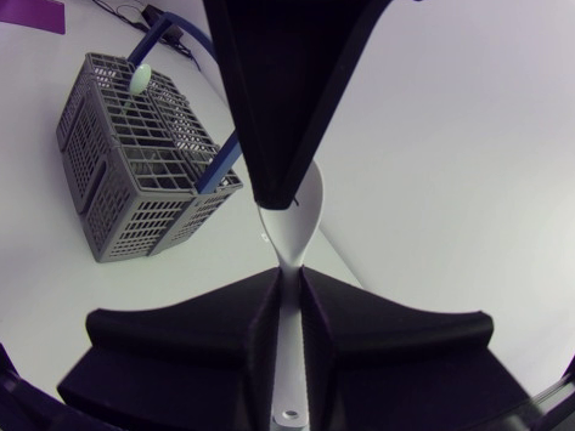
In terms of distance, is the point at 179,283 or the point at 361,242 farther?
the point at 361,242

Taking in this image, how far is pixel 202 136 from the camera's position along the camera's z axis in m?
0.303

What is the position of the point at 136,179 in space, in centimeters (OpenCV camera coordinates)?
(-11.6, -2.7, 18.8)

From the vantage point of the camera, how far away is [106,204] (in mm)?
207

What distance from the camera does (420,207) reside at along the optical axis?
0.644 meters

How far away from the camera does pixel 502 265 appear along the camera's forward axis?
55.8 cm

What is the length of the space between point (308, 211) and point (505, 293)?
0.769 meters

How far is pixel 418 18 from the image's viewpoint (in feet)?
1.840

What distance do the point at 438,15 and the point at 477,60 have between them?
172 millimetres

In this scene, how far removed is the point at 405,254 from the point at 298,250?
0.653m

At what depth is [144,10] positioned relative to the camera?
0.817 m

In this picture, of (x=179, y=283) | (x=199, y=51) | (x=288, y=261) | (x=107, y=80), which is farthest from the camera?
(x=199, y=51)

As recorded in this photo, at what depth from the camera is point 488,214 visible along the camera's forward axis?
1.861ft

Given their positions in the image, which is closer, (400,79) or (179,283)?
(179,283)

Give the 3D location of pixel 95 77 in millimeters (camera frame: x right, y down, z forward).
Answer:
(-202, -140, 209)

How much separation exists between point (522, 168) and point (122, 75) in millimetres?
836

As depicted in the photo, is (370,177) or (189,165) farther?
(370,177)

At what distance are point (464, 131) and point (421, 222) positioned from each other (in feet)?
0.864

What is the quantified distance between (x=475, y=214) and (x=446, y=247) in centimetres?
11.5

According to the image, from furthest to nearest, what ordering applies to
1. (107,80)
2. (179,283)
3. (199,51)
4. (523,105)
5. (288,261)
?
(199,51) → (523,105) → (179,283) → (107,80) → (288,261)

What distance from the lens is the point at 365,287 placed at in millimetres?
726

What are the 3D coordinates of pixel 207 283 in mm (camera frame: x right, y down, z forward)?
(-103, 88, 338)

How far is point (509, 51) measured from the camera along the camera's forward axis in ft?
1.511
